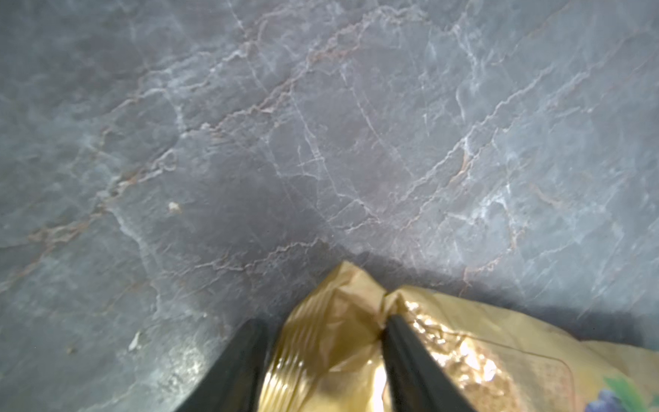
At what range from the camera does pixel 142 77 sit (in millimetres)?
80

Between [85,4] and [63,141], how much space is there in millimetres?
40

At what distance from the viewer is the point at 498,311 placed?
0.12m

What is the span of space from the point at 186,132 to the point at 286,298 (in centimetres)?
6.9

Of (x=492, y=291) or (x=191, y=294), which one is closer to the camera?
(x=191, y=294)

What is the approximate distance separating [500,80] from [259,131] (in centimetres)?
11.1

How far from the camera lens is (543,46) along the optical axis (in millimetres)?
119

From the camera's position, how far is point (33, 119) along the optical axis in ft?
0.24

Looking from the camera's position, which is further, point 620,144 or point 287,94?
point 620,144

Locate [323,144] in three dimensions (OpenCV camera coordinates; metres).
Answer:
(-0.003, -0.023, 0.098)

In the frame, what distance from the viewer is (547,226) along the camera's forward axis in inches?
5.27

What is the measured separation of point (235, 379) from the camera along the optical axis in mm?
73

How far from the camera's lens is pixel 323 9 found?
0.300ft

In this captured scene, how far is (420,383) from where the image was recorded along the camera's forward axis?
0.07 meters

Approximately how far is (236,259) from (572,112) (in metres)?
0.17

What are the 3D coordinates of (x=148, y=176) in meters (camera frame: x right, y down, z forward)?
(-0.062, -0.009, 0.084)

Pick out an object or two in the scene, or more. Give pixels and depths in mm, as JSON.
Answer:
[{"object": "grey marbled tabletop", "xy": [320, 133], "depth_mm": 97}]
